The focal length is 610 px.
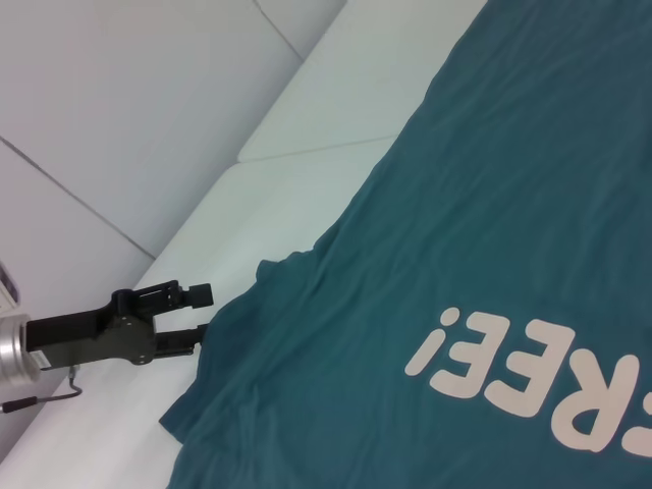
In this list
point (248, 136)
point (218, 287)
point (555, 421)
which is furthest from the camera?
point (248, 136)

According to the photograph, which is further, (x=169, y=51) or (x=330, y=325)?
(x=169, y=51)

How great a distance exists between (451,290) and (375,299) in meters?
0.07

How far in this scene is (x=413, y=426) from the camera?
356 millimetres

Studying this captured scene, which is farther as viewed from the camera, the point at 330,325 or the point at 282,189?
the point at 282,189

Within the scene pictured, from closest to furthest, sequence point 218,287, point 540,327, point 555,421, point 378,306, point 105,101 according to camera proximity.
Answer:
point 555,421
point 540,327
point 378,306
point 218,287
point 105,101

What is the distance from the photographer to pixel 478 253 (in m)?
0.41

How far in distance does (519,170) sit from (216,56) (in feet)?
1.97

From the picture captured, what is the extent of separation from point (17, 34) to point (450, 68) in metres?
0.53

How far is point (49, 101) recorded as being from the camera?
79.3 centimetres

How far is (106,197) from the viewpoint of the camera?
33.29 inches

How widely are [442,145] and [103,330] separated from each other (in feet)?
1.05

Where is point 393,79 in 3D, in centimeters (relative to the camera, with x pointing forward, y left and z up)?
(69.4, -7.0, 18.7)

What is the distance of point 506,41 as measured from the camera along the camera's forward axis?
0.57 metres

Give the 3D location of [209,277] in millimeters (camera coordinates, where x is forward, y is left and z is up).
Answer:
(688, 136, -34)

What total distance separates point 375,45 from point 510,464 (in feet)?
2.04

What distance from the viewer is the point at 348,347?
1.440ft

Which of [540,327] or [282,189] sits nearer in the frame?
[540,327]

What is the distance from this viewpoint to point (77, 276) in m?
0.83

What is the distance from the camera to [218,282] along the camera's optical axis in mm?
665

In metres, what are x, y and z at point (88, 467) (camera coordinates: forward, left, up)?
(0.593, 0.232, -0.210)

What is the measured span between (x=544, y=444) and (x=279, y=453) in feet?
0.61

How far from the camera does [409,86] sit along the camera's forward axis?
657mm
